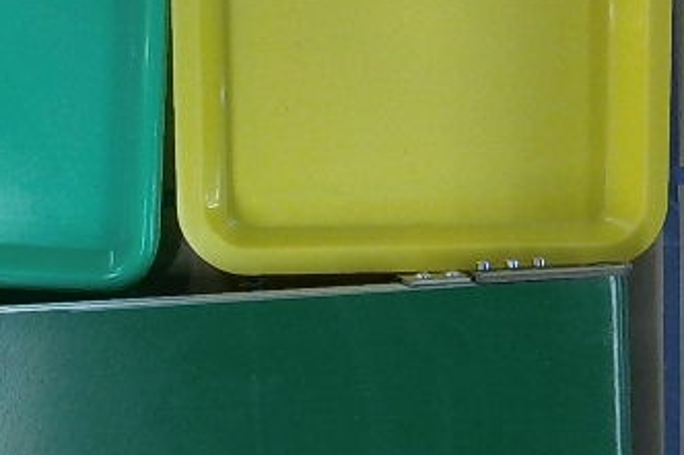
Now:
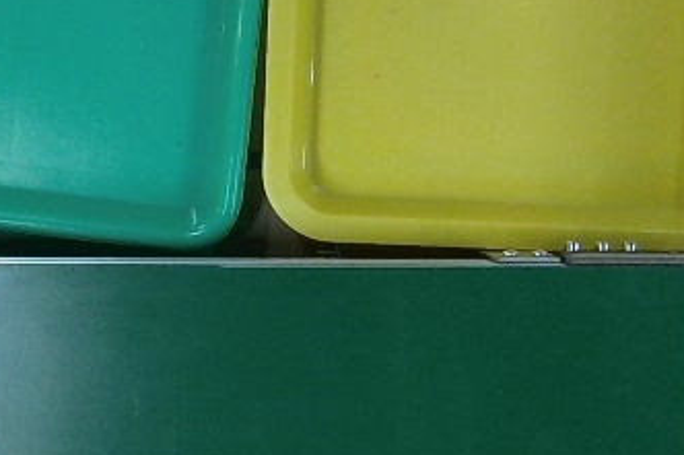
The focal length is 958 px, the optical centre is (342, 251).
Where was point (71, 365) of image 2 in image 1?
out of view
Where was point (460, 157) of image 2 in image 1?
[374, 183]
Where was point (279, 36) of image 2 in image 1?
[185, 76]
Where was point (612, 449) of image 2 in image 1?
out of view
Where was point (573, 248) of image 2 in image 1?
[484, 267]
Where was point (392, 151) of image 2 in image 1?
[307, 181]
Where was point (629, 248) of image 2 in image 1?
[538, 263]
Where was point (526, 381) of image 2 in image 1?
[445, 401]
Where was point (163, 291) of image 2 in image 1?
[80, 334]
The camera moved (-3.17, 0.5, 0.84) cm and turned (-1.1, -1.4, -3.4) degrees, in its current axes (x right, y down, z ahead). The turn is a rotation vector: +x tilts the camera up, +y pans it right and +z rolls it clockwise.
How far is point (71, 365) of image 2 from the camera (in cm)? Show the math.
In image 1: out of view, so can't triangulate
Depth by eye ≈ 46.0 cm
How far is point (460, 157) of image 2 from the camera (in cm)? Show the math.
In image 1: (374, 183)
Lens distortion: small
With the camera's turn undone = (374, 183) rotated by (1.1, 1.4, 3.4) degrees = (402, 167)
Disparity in x = 402 - 460 = -58 px
Pixels from centre = 402 - 342 = 60 px
Depth = (focal length × move right - pixels from centre × move ahead) / disparity = (958 × (-3.17) - 60 × 0.84) / (-58) = (-3036.86 - 50.4) / (-58) = -3087.26 / (-58) = 53.2 cm
